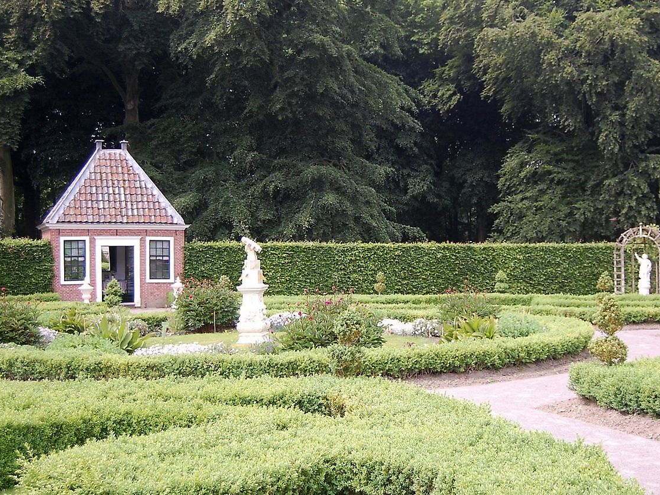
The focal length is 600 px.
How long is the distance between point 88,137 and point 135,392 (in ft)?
90.8

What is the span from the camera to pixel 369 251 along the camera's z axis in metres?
23.0

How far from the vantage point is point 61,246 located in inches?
836

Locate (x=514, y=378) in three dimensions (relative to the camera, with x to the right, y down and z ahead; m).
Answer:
(3.01, 2.13, 9.82)

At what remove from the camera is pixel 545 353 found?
34.3 feet

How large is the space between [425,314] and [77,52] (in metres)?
21.9

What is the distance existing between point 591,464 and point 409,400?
228 cm

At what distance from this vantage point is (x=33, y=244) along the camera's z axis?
20.9 m

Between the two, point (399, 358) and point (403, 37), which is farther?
point (403, 37)

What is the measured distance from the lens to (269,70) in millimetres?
27605

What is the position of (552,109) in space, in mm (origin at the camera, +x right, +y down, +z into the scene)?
(10907, -6777, 29468)

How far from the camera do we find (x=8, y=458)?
5477 millimetres

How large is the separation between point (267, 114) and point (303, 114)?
198 cm

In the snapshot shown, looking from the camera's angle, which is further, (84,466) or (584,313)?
(584,313)

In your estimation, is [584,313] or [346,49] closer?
[584,313]

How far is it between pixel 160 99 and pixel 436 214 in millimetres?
17903

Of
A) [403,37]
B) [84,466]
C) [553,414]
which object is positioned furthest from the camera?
[403,37]

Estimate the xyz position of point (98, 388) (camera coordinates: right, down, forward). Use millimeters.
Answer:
(-2597, 1584, 6824)

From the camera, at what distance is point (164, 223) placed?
73.6 feet

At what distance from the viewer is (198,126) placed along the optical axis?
29.3 metres

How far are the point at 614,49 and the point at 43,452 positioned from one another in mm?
28111

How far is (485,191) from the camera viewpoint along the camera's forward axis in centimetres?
3412

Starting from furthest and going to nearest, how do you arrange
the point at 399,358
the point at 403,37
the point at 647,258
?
1. the point at 403,37
2. the point at 647,258
3. the point at 399,358
